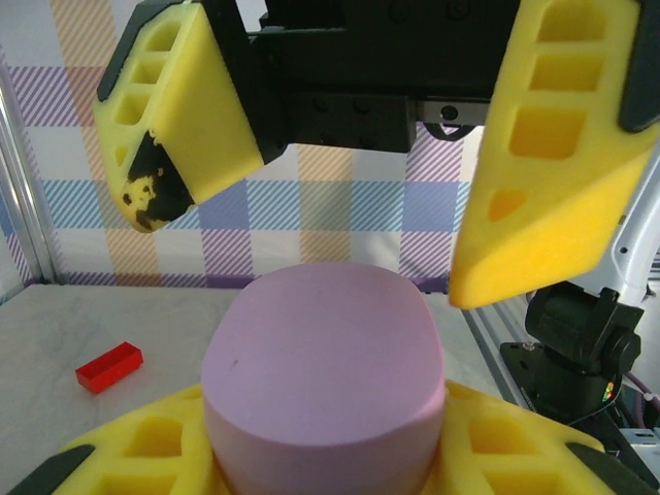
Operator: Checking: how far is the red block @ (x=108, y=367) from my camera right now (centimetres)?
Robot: Close to 47.1 centimetres.
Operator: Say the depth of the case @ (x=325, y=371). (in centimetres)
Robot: Around 6.3 centimetres.
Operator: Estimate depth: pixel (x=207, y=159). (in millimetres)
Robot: I'd estimate 122 millimetres.
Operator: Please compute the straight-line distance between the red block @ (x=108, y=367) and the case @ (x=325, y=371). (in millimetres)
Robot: Looks like 495 millimetres.
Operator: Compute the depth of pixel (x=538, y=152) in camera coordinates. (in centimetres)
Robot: Estimated at 7.2 centimetres.
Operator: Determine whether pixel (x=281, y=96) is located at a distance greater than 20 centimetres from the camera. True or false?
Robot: false
